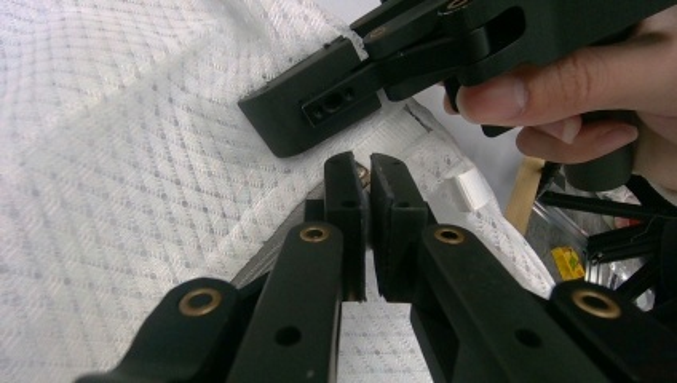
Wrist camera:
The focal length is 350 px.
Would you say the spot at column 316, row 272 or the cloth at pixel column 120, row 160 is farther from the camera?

cloth at pixel column 120, row 160

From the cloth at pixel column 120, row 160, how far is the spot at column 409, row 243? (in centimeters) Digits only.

10.4

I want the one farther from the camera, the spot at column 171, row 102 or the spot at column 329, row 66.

spot at column 171, row 102

